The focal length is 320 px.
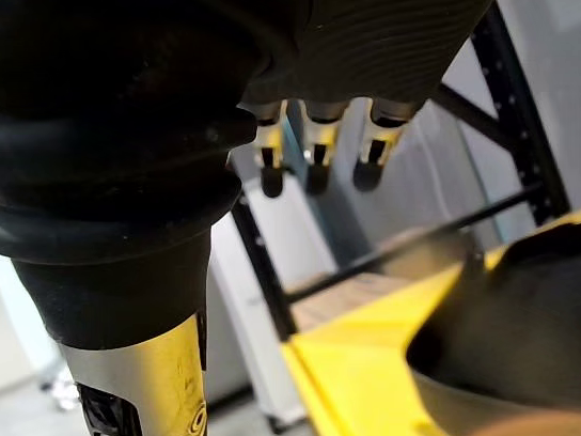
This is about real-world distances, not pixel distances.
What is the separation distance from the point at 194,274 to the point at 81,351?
27 mm

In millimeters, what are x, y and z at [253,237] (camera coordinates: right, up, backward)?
(-58, -33, -520)

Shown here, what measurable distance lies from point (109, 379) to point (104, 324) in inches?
0.61

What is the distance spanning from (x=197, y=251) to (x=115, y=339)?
0.024 meters

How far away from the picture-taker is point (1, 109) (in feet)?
0.136

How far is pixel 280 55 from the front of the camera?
0.065 m

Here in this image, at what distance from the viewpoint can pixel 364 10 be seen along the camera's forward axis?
63 millimetres

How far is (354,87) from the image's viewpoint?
0.087 metres

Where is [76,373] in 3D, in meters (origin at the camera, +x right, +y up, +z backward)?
(-0.046, -0.033, -0.066)

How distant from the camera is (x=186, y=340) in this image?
71 millimetres

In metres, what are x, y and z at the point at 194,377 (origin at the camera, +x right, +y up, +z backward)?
(-0.024, -0.040, -0.078)

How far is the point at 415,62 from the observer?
77 mm

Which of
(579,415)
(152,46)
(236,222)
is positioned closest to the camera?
(152,46)

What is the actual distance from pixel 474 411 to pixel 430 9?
20.2 centimetres

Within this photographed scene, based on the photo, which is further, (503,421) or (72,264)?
(503,421)

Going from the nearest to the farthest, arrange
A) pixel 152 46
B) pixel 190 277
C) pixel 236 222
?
pixel 152 46 < pixel 190 277 < pixel 236 222

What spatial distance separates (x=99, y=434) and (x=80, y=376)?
0.060 feet

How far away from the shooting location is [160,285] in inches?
2.39

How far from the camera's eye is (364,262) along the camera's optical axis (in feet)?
1.846

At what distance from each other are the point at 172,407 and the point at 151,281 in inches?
1.46

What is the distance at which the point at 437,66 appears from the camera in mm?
78

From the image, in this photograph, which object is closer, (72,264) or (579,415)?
(72,264)

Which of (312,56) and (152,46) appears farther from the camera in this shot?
(312,56)
